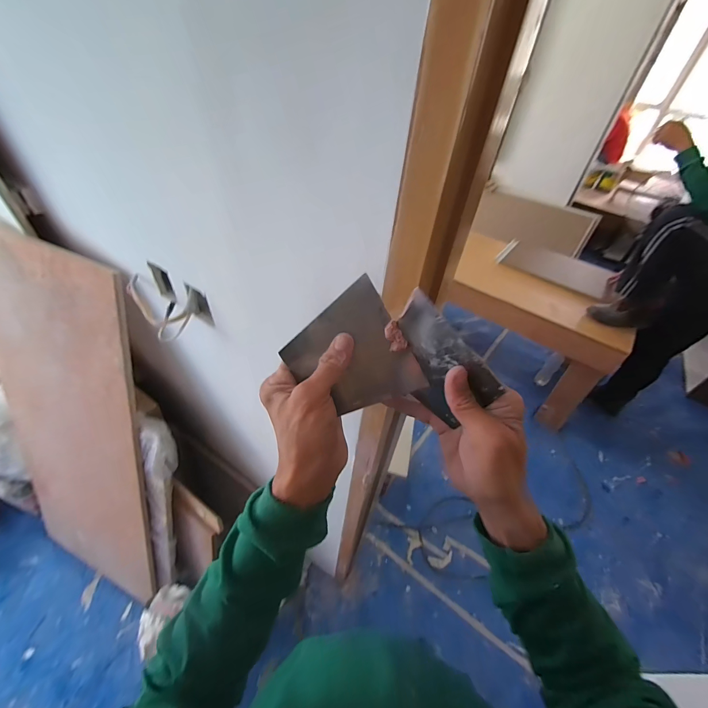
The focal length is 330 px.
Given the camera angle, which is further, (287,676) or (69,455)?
(69,455)

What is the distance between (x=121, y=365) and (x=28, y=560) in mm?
1197

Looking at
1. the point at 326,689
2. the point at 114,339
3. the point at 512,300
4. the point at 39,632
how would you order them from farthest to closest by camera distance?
the point at 512,300 → the point at 39,632 → the point at 114,339 → the point at 326,689

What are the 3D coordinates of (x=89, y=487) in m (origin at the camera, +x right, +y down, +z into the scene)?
(-0.853, 0.430, 1.078)

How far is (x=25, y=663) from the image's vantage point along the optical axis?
110.3 centimetres

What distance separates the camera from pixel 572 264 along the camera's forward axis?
2.064 m

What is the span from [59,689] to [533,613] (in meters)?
1.597

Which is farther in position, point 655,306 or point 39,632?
point 655,306

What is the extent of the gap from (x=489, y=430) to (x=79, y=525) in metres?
1.575

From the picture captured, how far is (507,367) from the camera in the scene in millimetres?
2329

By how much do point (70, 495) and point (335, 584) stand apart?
3.296 ft

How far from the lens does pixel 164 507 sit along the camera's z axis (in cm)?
97.1

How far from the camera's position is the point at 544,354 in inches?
84.65

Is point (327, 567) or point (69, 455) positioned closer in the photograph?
point (69, 455)

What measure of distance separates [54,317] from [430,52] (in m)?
0.970

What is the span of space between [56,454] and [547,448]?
86.47 inches

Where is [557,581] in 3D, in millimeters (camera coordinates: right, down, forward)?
(163, 182, 267)

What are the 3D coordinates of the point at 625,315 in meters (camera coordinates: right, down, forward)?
(1.203, -0.169, 1.480)

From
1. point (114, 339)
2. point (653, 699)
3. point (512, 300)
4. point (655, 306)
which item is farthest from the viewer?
point (512, 300)

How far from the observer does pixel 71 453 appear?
1001 millimetres

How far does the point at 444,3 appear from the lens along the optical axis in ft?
0.607

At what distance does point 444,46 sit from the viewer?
0.196 meters

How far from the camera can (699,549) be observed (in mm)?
1511
